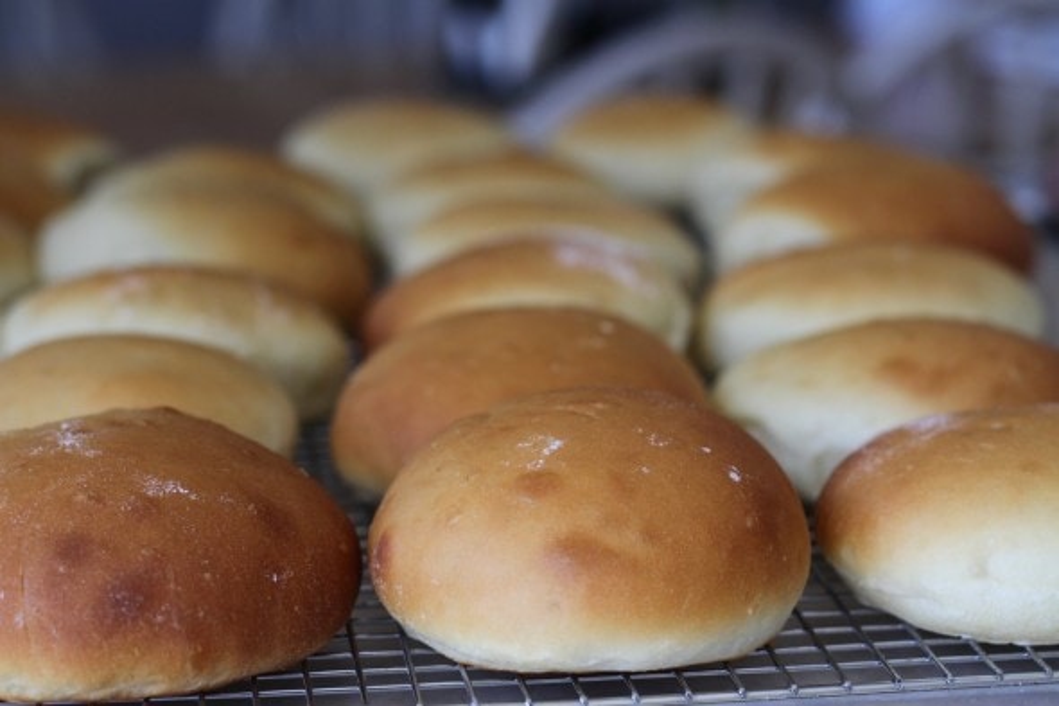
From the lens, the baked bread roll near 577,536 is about 55.7 centimetres away.
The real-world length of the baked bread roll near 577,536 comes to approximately 10.0 centimetres.
